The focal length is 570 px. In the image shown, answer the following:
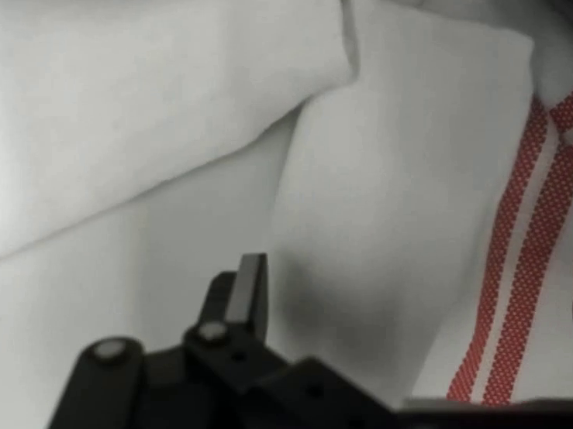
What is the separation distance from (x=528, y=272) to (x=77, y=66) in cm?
14.6

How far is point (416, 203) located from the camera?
5.98 inches

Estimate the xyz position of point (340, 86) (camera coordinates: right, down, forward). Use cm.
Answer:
(1.5, -3.4, 15.2)

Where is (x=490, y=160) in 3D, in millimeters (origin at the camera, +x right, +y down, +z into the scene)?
(55, -14, 150)

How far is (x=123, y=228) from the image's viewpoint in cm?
19.1

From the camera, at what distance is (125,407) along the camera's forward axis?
3.66 inches

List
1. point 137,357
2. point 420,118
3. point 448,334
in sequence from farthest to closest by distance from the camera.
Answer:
point 448,334
point 420,118
point 137,357

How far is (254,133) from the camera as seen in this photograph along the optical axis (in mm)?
170

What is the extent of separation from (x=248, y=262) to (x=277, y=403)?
0.063 metres

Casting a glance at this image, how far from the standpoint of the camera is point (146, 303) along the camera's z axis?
0.657 ft

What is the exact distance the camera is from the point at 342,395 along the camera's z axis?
0.295 ft

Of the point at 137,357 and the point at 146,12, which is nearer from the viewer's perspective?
the point at 137,357

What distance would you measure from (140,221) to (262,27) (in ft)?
0.257

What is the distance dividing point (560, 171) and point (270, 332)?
0.324 ft

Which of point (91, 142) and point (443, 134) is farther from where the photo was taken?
point (91, 142)

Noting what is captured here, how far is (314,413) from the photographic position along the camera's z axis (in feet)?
0.281

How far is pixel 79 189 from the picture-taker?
0.181m

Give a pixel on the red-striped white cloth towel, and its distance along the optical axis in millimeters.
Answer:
(451, 186), 151 millimeters
